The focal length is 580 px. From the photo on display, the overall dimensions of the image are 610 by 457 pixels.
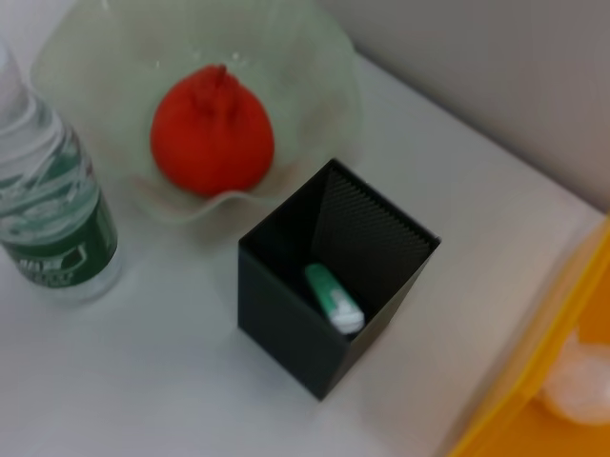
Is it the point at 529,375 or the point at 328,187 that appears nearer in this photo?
the point at 529,375

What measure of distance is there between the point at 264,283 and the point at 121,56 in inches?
9.86

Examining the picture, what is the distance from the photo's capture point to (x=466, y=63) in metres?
0.436

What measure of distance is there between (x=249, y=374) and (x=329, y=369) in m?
0.072

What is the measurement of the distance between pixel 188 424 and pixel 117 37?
0.280 meters

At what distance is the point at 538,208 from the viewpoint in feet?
1.432

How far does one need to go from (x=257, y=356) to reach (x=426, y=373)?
4.20 inches

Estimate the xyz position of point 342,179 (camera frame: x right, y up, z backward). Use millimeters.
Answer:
(17, 27, -305)

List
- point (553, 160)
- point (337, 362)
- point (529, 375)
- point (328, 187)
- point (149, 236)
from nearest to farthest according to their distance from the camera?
1. point (529, 375)
2. point (337, 362)
3. point (328, 187)
4. point (149, 236)
5. point (553, 160)

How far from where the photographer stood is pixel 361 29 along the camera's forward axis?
1.573 ft

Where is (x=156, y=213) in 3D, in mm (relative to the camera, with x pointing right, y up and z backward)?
(-94, 10, -354)

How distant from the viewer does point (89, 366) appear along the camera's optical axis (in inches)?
13.64

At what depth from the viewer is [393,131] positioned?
1.502ft

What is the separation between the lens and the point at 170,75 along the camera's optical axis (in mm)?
454

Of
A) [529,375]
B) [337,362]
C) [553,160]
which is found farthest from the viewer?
[553,160]

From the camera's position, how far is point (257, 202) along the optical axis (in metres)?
0.377

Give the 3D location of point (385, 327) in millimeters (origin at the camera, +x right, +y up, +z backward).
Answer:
(48, -64, -377)

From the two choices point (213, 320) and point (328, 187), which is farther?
point (213, 320)

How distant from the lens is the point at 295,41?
0.441m

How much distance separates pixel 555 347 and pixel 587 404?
9.1 cm

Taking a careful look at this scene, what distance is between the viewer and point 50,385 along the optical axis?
13.35 inches

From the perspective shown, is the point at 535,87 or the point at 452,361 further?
the point at 535,87

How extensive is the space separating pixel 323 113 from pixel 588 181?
0.207 metres
